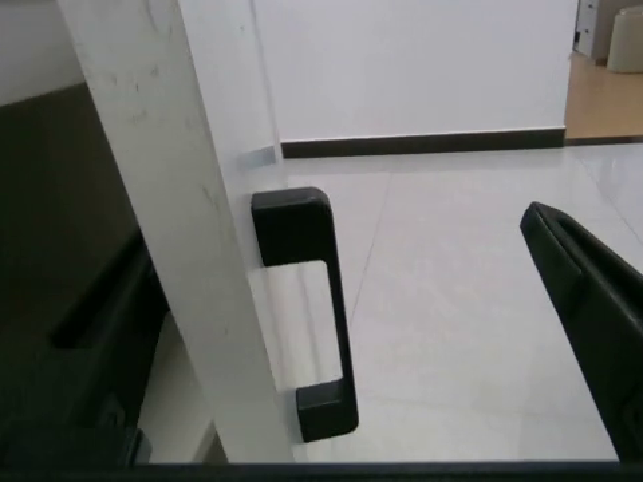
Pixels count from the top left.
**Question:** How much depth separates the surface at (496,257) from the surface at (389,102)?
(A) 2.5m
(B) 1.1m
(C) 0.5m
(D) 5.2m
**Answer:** C

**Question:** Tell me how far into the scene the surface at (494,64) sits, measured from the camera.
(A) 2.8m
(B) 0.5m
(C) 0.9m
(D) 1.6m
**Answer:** D

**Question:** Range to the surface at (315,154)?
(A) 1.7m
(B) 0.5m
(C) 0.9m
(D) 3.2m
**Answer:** A

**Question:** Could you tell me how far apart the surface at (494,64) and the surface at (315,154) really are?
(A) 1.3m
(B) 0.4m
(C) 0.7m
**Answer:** C

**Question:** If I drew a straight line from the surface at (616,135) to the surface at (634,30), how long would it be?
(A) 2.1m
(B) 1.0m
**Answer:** B

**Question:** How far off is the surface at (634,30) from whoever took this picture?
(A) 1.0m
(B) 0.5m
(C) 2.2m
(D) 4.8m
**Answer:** C

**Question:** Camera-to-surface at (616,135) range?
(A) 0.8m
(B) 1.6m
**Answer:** B

